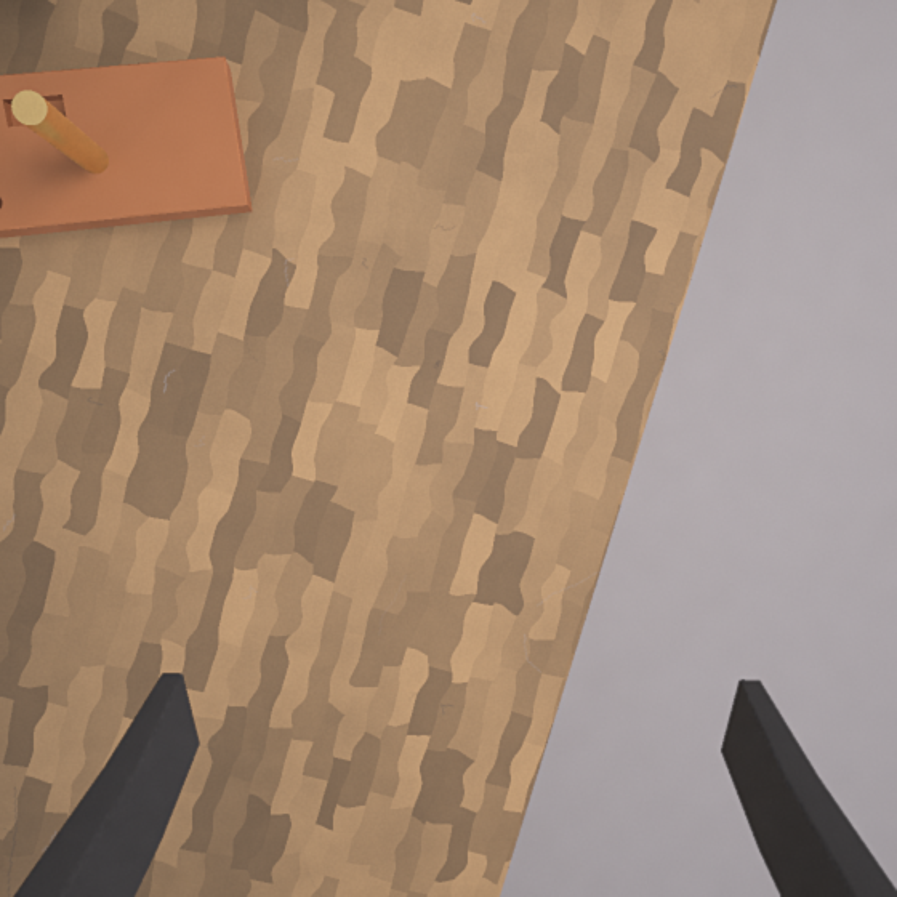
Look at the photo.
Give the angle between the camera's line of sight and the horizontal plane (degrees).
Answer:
~82°.
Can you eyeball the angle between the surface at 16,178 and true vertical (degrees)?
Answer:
~90°.
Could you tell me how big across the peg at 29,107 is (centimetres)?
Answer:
~0.8 cm.
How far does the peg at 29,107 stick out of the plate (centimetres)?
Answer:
~4.3 cm.
